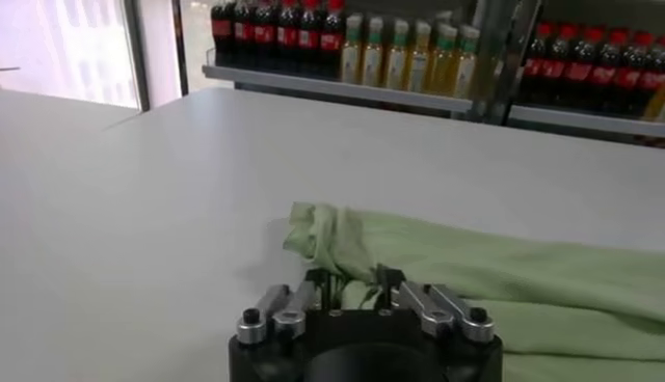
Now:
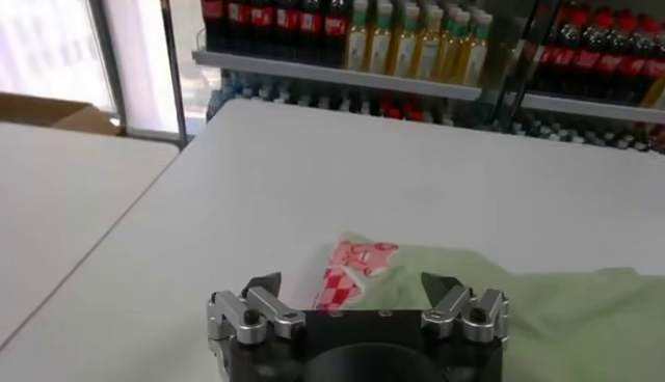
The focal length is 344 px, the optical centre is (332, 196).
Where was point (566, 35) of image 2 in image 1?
[555, 49]
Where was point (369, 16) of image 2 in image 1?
[362, 32]
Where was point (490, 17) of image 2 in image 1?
[477, 32]
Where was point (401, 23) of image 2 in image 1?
[391, 38]
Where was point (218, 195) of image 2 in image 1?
[160, 143]
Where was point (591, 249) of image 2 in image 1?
[503, 202]
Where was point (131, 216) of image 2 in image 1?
[78, 150]
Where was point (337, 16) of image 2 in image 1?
[331, 32]
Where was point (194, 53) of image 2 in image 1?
[204, 67]
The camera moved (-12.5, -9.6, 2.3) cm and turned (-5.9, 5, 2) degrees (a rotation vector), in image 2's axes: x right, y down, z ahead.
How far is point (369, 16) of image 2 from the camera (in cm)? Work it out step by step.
Match in image 1: (362, 32)
Lens distortion: small
Corrected for the turn = (362, 32) rotated by (5.9, -5, -2) degrees = (326, -14)
Shift in x = 326 - 369 = -43 px
Pixels from centre = 326 - 332 = -6 px
Depth = (focal length · move right - pixels from centre · move ahead) / shift = (344 · (-12.5) - (-6) · 2.3) / (-43) = (-4300 - (-13.8)) / (-43) = -4286.2 / (-43) = 99.7 cm
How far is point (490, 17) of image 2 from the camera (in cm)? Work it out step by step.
Match in image 1: (477, 32)
Lens distortion: small
Corrected for the turn = (477, 32) rotated by (5.9, -5, -2) degrees = (443, -12)
Shift in x = 443 - 490 = -47 px
Pixels from centre = 443 - 332 = 111 px
Depth = (focal length · move right - pixels from centre · move ahead) / shift = (344 · (-12.5) - 111 · 2.3) / (-47) = (-4300 - 255.3) / (-47) = -4555.3 / (-47) = 96.9 cm
